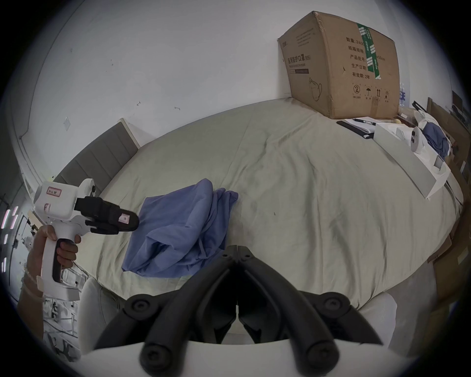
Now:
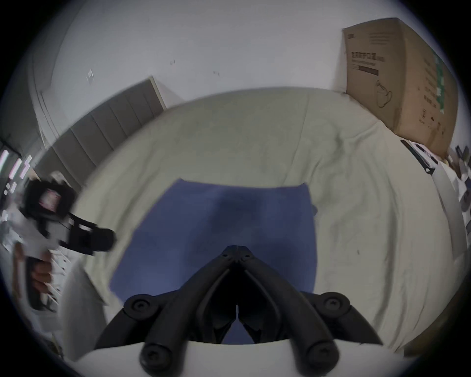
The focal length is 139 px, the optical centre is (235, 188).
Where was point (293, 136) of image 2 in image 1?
[232, 152]
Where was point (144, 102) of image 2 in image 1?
[121, 145]
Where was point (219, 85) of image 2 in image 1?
[182, 118]
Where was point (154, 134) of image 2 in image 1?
[135, 172]
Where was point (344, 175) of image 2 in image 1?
[264, 168]
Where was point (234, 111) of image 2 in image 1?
[193, 142]
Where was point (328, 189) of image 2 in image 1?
[250, 181]
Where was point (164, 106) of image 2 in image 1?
[138, 145]
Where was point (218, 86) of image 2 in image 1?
[181, 119]
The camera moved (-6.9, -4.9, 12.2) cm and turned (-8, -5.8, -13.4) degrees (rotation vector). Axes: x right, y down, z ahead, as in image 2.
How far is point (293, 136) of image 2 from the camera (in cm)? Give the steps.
Same point in image 1: (232, 152)
Lens distortion: too large to triangulate
Depth ≈ 29.4 cm
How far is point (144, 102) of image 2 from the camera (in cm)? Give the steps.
Same point in image 1: (121, 145)
Lens distortion: too large to triangulate
Depth ≈ 83.5 cm
